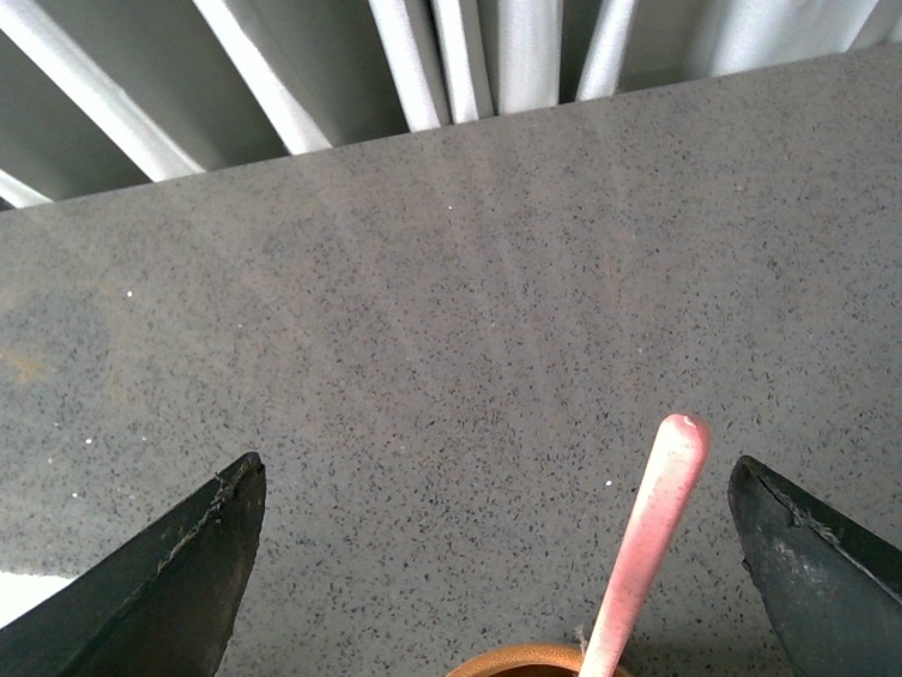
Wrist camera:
[request] From where the fingers are now, what move reaches the chopstick located at 643,543? Give all three directions. (Unit: centimeters)
[reply] To get to the chopstick located at 643,543: 2.5 cm right, 0.7 cm down and 1.1 cm back.
